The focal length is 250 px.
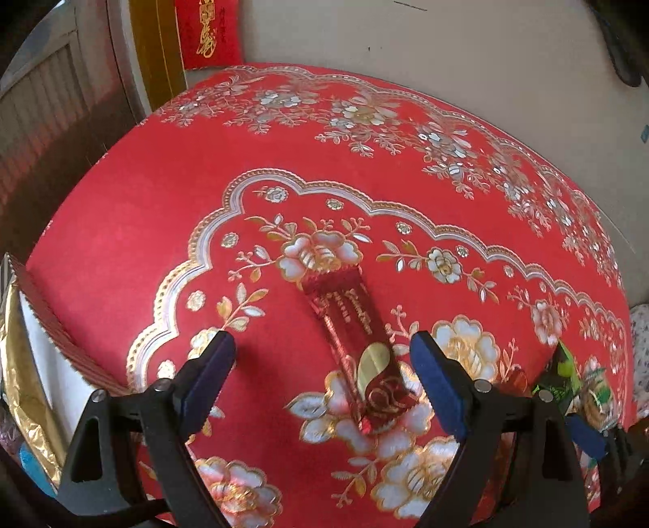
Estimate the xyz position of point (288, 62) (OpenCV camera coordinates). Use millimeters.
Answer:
(-60, -373, 336)

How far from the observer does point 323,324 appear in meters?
0.12

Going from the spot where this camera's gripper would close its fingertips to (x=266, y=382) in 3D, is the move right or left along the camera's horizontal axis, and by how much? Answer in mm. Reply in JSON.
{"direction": "left", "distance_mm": 27}

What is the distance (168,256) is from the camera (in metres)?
0.14

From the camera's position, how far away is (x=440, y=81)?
29.2 centimetres

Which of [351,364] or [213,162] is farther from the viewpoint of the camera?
[213,162]

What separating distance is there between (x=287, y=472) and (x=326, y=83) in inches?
16.36

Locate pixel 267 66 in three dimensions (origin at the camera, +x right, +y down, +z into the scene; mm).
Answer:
(-96, -354, 324)

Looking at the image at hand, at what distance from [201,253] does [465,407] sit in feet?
0.51

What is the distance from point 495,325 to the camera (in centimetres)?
13.9

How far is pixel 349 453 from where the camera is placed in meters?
0.10

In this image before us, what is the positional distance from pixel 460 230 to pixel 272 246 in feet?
0.47

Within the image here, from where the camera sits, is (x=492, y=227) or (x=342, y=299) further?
(x=492, y=227)

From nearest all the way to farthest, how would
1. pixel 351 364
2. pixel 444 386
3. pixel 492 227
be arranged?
pixel 444 386 → pixel 351 364 → pixel 492 227

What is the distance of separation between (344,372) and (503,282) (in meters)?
0.14

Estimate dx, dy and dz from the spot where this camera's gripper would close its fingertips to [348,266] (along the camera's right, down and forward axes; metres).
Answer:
(0.016, -0.036, 0.012)

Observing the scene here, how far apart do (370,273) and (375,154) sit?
4.80 inches

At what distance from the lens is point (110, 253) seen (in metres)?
0.14

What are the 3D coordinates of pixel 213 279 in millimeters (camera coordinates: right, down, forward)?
(-63, 7, 137)

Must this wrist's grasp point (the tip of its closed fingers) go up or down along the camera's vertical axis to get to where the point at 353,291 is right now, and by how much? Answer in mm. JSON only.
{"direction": "up", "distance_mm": 22}

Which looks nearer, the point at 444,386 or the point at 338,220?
the point at 444,386

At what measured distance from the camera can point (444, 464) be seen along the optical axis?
9.6 centimetres

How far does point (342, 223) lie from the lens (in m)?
0.16

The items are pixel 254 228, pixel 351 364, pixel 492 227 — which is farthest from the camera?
pixel 492 227

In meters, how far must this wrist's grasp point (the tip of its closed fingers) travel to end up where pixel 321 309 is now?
0.01

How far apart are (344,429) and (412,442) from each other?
3.9cm

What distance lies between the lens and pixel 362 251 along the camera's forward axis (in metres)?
0.15
